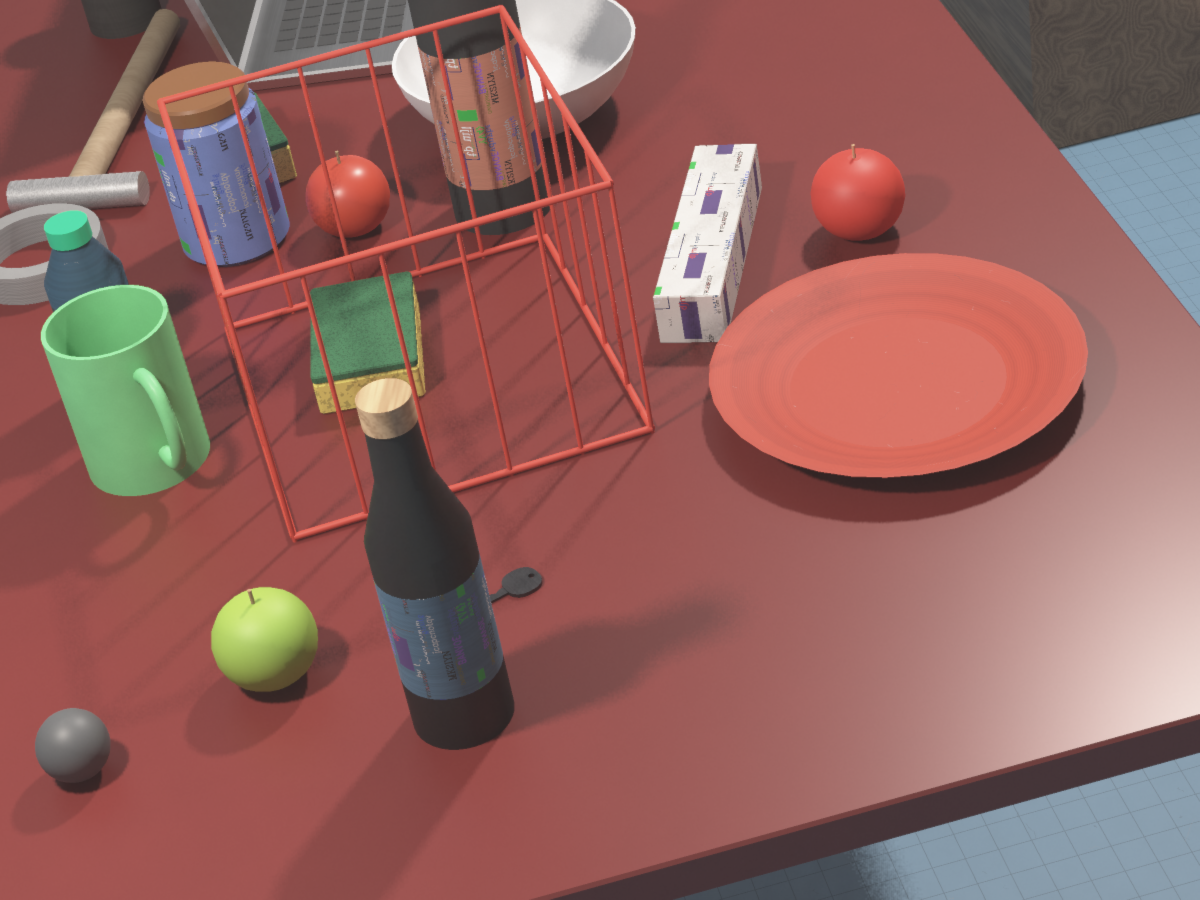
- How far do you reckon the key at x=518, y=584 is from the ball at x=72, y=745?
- 0.28m
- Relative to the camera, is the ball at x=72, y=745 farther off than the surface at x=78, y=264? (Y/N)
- N
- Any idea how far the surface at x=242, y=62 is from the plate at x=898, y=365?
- 0.73m
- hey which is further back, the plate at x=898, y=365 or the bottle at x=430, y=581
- The plate
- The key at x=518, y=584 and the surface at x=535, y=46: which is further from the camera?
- The surface at x=535, y=46
